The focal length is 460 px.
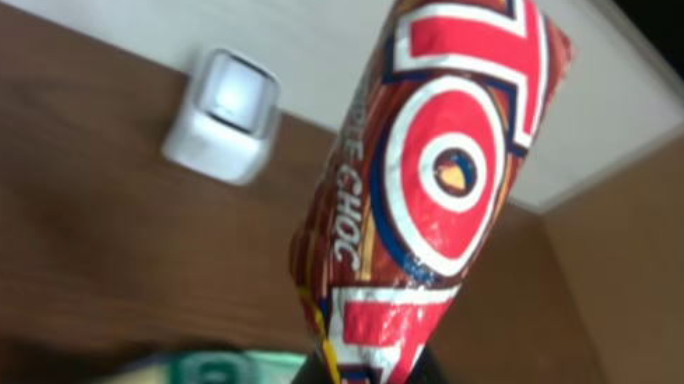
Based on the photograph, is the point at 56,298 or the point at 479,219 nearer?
the point at 479,219

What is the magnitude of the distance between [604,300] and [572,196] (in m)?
0.22

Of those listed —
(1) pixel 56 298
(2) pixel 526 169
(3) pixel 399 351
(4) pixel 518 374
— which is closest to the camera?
(3) pixel 399 351

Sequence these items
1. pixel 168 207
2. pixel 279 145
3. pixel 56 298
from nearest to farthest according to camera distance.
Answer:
pixel 56 298 < pixel 168 207 < pixel 279 145

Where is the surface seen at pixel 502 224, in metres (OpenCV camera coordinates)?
(0.321, 0.064, 0.890)

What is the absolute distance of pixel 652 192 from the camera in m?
0.84

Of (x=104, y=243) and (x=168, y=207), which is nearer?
(x=104, y=243)

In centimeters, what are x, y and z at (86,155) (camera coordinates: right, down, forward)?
(-23.9, -3.4, 43.4)

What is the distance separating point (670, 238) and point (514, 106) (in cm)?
93.4

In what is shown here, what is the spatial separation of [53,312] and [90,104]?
0.21 meters

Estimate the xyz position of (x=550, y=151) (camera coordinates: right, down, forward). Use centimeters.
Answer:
(39.6, -7.7, 84.3)

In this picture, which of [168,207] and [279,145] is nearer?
[168,207]

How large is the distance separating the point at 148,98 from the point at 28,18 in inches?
5.19

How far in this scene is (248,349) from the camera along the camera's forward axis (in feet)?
1.43

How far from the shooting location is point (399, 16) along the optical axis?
78 mm

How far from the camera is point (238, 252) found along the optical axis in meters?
0.48

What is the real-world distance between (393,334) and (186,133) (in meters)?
0.42

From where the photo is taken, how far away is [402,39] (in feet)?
0.25

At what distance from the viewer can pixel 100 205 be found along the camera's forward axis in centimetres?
41.7

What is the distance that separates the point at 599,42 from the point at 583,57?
0.097 feet

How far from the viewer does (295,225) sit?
0.55 meters

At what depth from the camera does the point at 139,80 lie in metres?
0.51

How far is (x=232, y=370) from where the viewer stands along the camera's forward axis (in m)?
0.39
